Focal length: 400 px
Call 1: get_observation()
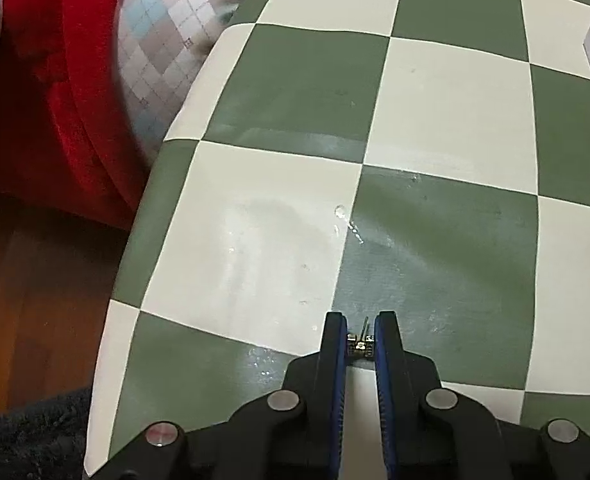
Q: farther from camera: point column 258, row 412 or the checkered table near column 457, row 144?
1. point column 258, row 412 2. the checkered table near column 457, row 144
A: 2
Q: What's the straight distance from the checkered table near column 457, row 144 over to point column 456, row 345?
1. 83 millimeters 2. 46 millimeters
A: 1
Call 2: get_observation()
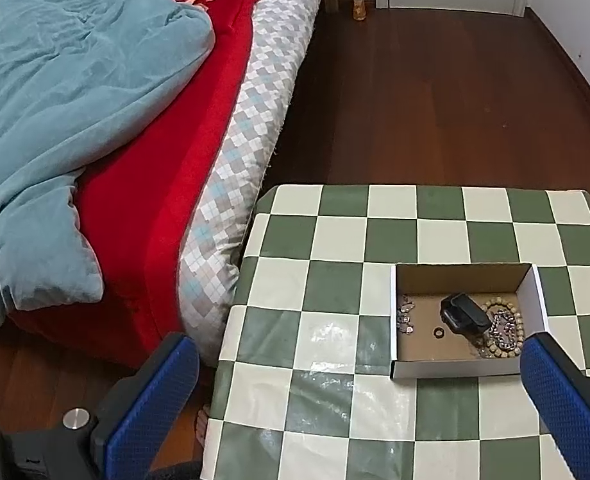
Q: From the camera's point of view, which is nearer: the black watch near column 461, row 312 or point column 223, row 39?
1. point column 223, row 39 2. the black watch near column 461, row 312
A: 2
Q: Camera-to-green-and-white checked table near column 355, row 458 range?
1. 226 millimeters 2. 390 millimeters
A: 2
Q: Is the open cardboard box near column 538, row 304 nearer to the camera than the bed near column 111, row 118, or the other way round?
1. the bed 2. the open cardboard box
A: 2
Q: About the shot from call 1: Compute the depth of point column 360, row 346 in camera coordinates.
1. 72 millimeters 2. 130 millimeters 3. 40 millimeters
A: 2
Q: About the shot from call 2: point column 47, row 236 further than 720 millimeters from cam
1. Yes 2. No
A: 2
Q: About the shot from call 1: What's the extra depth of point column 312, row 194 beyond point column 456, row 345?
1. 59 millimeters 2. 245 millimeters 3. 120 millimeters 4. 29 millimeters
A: 4
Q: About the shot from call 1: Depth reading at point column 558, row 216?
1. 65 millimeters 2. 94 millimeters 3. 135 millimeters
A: 3
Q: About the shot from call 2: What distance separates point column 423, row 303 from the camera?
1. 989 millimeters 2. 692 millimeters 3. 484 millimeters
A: 3
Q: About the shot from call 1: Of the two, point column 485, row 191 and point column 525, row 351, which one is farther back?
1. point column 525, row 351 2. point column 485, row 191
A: 2
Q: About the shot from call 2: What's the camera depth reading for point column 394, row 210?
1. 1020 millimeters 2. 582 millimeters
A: 2
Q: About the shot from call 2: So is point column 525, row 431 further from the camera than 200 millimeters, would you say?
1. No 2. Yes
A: 2
